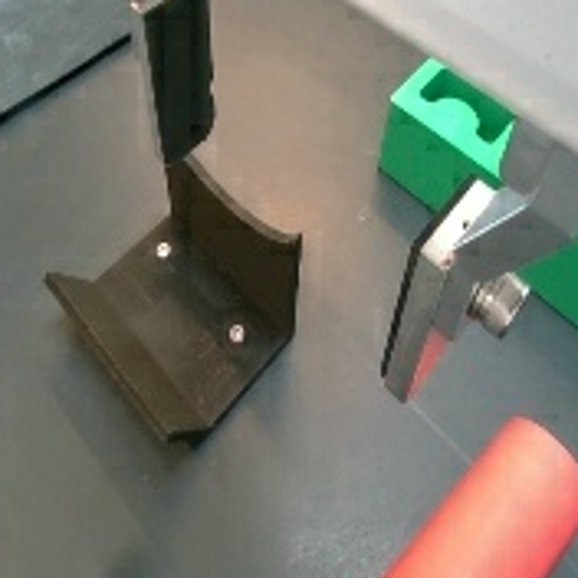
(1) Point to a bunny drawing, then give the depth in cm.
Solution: I can't tell, because I don't see any bunny drawing.
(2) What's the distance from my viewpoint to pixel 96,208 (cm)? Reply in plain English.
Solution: By my estimate, pixel 96,208 is 39.1 centimeters from the camera.
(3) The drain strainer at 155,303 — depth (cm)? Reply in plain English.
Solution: No drain strainer in view, so I can't say.
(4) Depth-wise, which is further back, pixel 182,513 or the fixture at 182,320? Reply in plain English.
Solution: Depth comparison of pixel 182,513 and the fixture at 182,320: the farther is the fixture at 182,320.
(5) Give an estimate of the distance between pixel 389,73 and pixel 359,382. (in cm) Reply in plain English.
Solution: The distance from pixel 389,73 to pixel 359,382 is 25.3 centimeters.
